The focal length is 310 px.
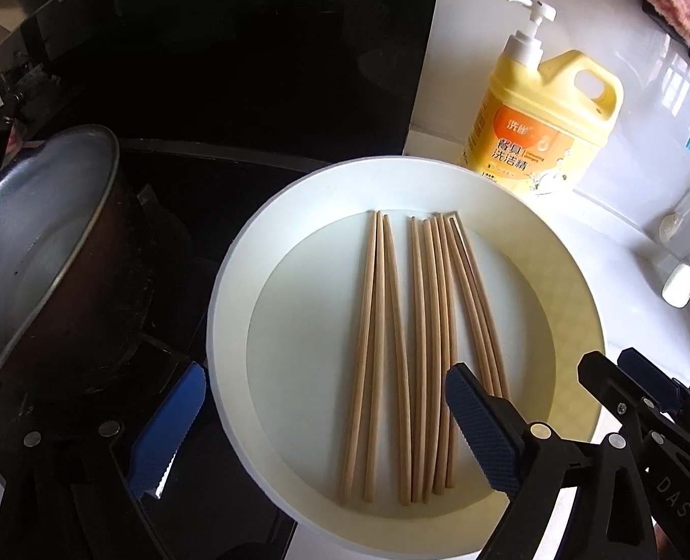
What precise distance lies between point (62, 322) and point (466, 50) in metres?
0.409

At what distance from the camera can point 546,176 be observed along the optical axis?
0.857ft

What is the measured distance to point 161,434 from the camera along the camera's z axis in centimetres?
7.1

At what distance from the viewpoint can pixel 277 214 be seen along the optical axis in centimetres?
21.7

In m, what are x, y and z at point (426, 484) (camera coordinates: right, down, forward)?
(0.057, 0.137, 0.172)

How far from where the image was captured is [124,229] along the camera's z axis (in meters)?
0.142

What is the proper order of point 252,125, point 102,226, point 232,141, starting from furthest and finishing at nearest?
point 232,141
point 252,125
point 102,226

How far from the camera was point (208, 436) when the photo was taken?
19.1cm

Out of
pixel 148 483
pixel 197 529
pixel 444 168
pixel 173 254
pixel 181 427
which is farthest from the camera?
pixel 444 168

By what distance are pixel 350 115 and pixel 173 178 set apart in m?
0.226

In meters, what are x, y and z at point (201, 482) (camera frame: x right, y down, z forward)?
(-0.101, 0.149, 0.173)

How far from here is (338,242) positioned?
264mm

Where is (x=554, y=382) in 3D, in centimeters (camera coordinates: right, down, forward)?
(18.5, 8.9, 21.7)

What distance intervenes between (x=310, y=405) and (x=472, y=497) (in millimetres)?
138

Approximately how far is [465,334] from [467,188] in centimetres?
12.9

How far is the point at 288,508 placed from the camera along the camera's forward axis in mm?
116

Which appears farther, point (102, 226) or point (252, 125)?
point (252, 125)

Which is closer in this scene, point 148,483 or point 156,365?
point 148,483

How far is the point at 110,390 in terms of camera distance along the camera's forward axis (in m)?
0.165

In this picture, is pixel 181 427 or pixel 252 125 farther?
pixel 252 125

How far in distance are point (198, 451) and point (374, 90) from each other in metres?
0.337

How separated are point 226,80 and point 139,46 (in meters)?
0.134

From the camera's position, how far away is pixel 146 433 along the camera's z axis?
0.208 feet
